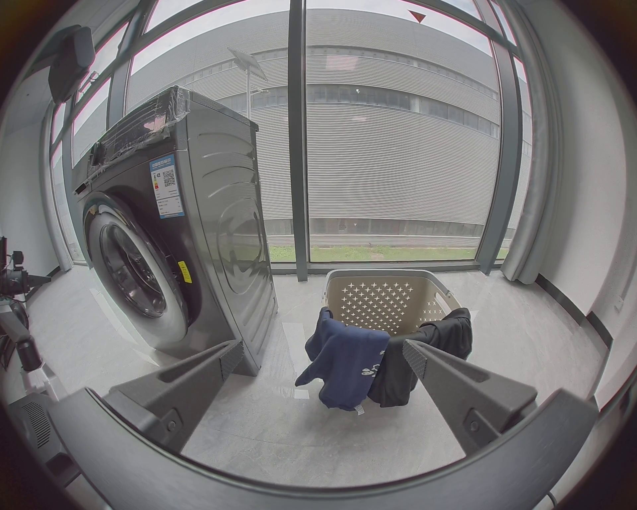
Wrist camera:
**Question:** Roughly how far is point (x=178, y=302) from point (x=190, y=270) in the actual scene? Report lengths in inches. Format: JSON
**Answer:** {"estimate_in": 3.0}

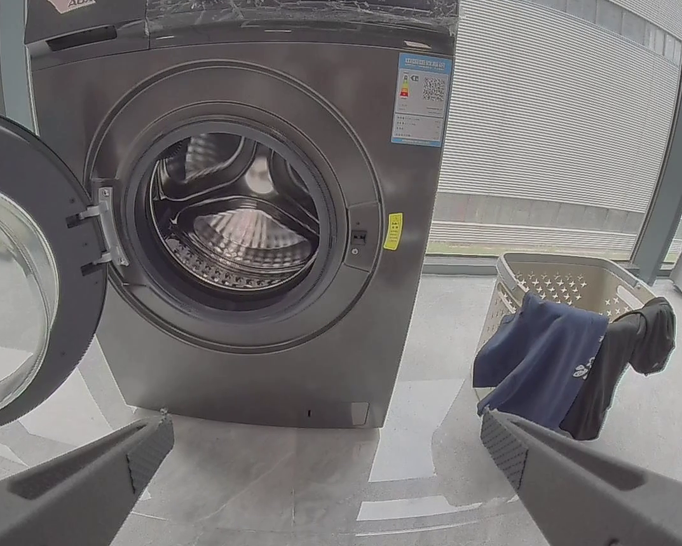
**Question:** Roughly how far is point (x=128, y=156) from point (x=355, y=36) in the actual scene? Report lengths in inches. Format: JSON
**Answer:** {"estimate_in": 13.3}

